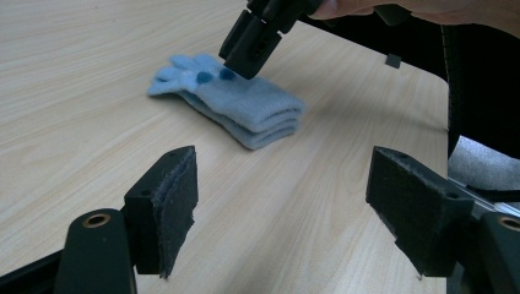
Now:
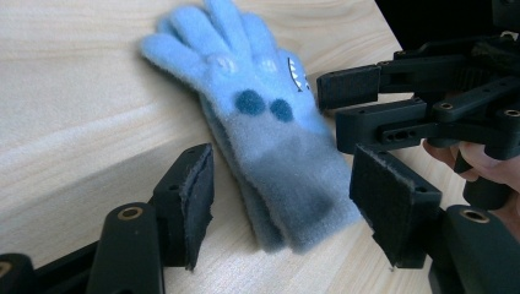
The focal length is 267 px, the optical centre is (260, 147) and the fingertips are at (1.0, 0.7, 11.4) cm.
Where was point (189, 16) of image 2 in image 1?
[164, 69]
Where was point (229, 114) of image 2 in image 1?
[196, 87]
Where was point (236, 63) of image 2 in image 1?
[192, 71]
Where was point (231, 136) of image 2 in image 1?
[202, 98]
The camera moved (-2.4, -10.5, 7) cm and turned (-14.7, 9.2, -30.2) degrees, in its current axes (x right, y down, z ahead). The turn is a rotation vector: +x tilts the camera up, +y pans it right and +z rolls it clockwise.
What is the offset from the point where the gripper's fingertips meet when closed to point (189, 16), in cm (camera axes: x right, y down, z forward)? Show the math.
Same point in image 1: (164, 69)
Lens distortion: small
Corrected for the turn = (164, 69) rotated by (14.7, -9.2, 30.2) degrees = (181, -80)
Parallax in y = -80 - 16 = -96 px
Pixels from centre = -80 - 147 = -227 px
Depth = (focal length × move down - pixels from centre × move ahead) / parallax = (267 × (-10.5) - (-227) × 7) / (-96) = (-2803.5 - (-1589)) / (-96) = -1214.5 / (-96) = 12.7 cm
Right of the camera = (x - centre x) × depth / focal length = (189 - 260) × 12.7 / 267 = -3.4 cm
Down from the camera = (y - centre y) × depth / focal length = (16 - 147) × 12.7 / 267 = -6.2 cm
From the fingertips = (right, down, depth) - fingertips = (-3.4, -6.2, 12.7) - (1.0, 0.7, 11.4) = (-4.4, -6.9, 1.3) cm
Would the fingertips close on that exact spot? no
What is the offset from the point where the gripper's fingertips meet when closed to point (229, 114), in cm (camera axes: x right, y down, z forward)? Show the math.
Same point in image 1: (196, 87)
Lens distortion: small
Corrected for the turn = (196, 87) rotated by (14.7, -9.2, 30.2) degrees = (206, -34)
Parallax in y = -34 - 114 = -148 px
Pixels from centre = -34 - 147 = -181 px
Depth = (focal length × move down - pixels from centre × move ahead) / parallax = (267 × (-10.5) - (-181) × 7) / (-148) = (-2803.5 - (-1267)) / (-148) = -1536.5 / (-148) = 10.4 cm
Right of the camera = (x - centre x) × depth / focal length = (229 - 260) × 10.4 / 267 = -1.2 cm
Down from the camera = (y - centre y) × depth / focal length = (114 - 147) × 10.4 / 267 = -1.3 cm
From the fingertips = (right, down, depth) - fingertips = (-1.2, -1.3, 10.4) - (1.0, 0.7, 11.4) = (-2.2, -2.0, -1.0) cm
Would the fingertips close on that exact spot? no
